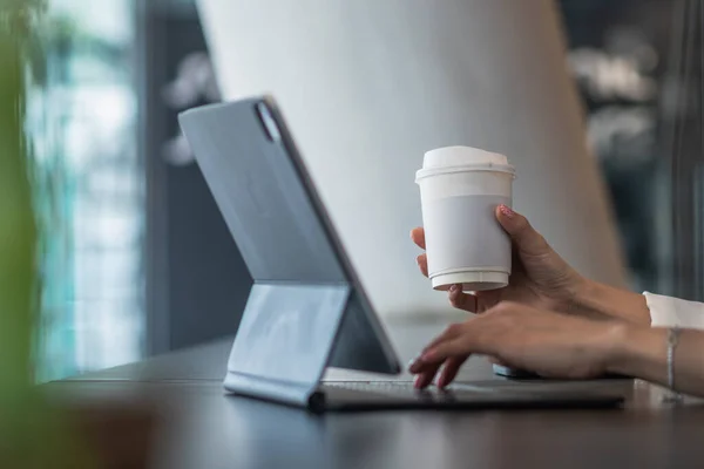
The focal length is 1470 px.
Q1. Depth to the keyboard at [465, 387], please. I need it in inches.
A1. It's roughly 49.3 inches from the lens.

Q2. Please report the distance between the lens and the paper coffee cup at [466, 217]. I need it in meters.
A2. Somewhere near 1.289 meters.

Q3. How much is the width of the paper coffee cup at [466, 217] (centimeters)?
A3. It's about 7.9 centimeters across.

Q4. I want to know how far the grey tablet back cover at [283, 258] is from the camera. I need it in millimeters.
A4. Its depth is about 1177 millimeters.

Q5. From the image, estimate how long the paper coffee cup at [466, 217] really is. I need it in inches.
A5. 5.0 inches, roughly.

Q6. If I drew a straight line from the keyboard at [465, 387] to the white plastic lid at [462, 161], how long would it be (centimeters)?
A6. Close to 19.5 centimeters.

